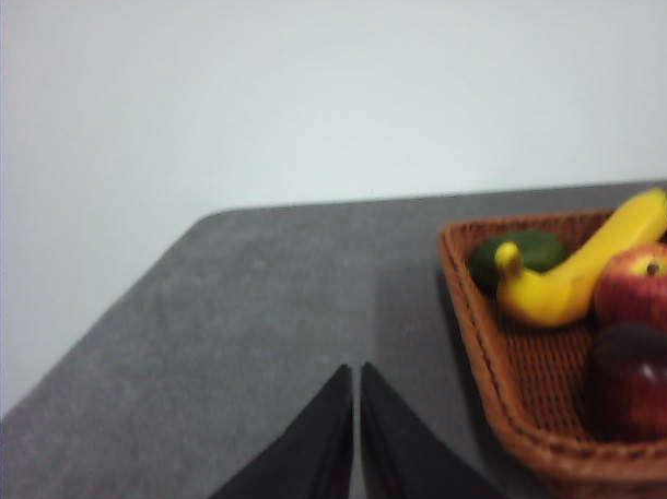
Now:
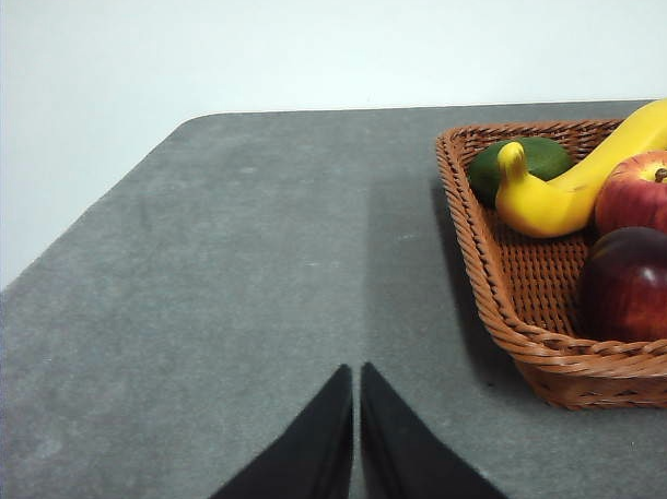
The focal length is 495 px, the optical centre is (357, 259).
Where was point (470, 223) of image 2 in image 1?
[473, 320]
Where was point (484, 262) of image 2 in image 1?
[489, 362]
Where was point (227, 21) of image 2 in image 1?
[241, 127]
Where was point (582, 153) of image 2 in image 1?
[576, 244]
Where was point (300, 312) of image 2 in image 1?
hidden
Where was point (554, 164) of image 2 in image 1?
[551, 255]
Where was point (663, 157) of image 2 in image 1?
[653, 251]
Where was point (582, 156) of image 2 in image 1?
[576, 247]
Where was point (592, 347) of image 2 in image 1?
[596, 450]
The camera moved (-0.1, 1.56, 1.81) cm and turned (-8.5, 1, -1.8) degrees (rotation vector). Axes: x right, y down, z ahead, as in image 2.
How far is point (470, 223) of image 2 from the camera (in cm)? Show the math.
Same point in image 1: (473, 320)
Lens distortion: small
Without the rotation = (473, 320) rotated by (8.5, -1, 1.8) degrees = (462, 250)
Disparity in y = 250 - 223 = 27 px
Pixels from centre = 250 - 259 = -9 px
Depth = (focal length · move down - pixels from centre · move ahead) / disparity = (495 · 1.56 - (-9) · 1.81) / 27 = (772.2 - (-16.29)) / 27 = 788.49 / 27 = 29.2 cm
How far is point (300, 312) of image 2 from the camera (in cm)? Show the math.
Same point in image 1: hidden, so can't triangulate
Depth ≈ 32.9 cm
